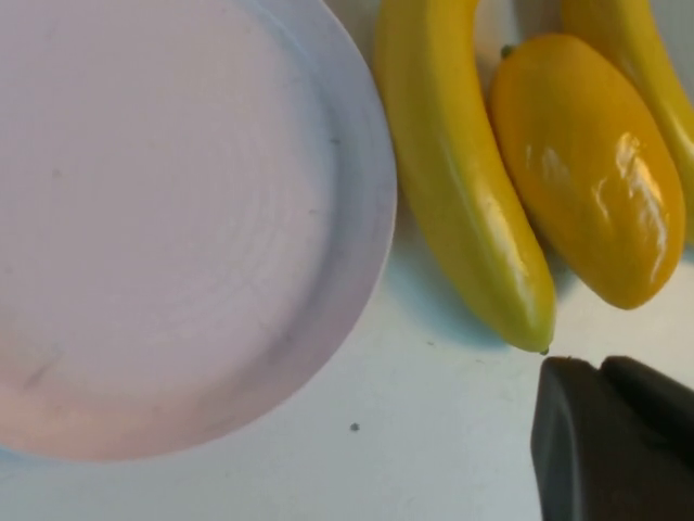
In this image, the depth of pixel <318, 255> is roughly 0.26 m.
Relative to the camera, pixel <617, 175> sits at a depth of 0.24 m.
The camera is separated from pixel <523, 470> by 0.29 m.
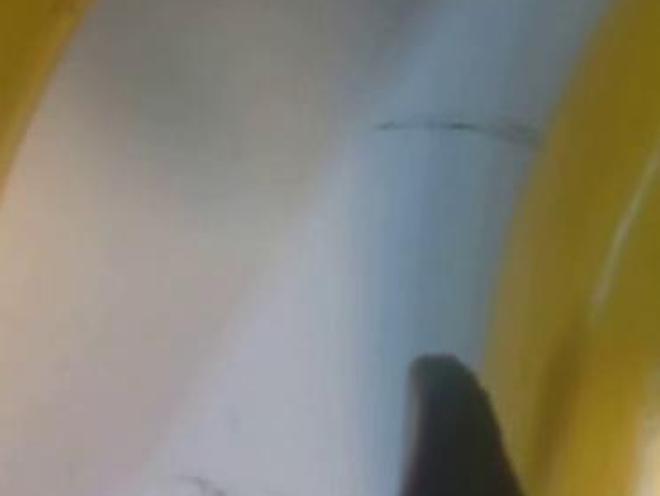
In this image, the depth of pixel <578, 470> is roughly 0.13 m.
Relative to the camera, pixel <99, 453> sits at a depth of 0.17 m.
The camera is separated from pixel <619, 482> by 0.13 m.
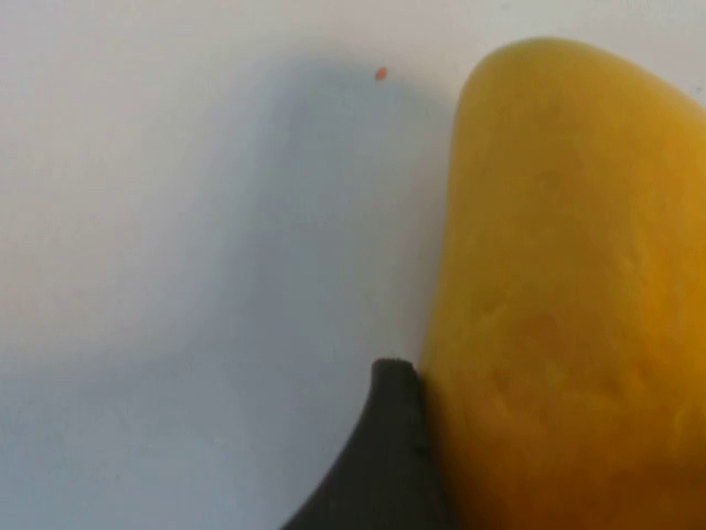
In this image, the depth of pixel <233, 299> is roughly 0.13 m.
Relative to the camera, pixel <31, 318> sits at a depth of 0.12 m.
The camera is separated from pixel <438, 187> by 0.15 m.
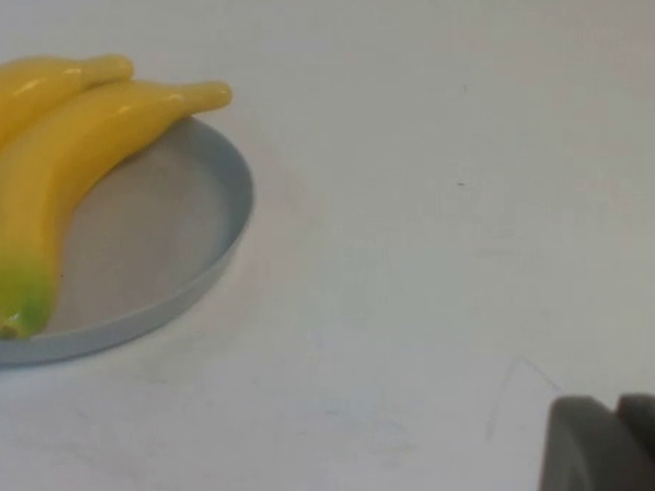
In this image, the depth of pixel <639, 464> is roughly 0.10 m.
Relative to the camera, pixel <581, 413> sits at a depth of 0.11 m.
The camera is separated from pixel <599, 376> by 0.31 m.
